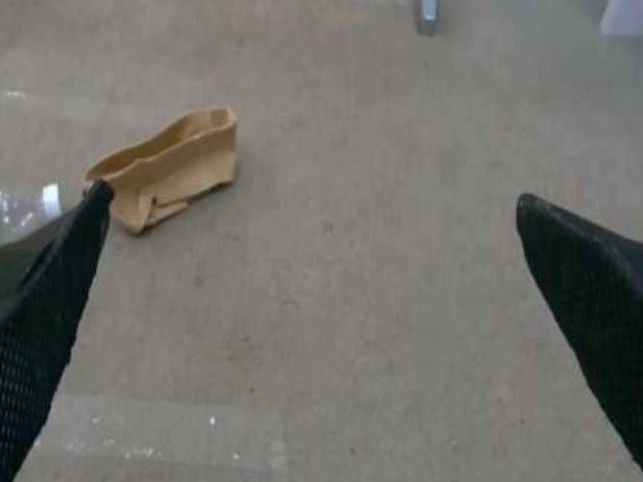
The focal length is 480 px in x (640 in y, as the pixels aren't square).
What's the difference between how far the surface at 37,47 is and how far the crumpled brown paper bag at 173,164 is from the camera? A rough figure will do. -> Roughly 23 cm
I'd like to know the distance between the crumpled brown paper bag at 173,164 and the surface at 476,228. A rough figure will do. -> Roughly 40 cm
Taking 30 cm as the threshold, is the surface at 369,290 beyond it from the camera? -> Yes
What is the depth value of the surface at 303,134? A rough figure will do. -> Roughly 73 cm
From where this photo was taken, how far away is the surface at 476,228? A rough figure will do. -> Roughly 65 cm
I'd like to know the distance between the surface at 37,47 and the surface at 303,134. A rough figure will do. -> Roughly 51 cm
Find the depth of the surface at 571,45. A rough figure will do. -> Roughly 101 cm
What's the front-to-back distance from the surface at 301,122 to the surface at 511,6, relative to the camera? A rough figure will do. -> Roughly 35 cm
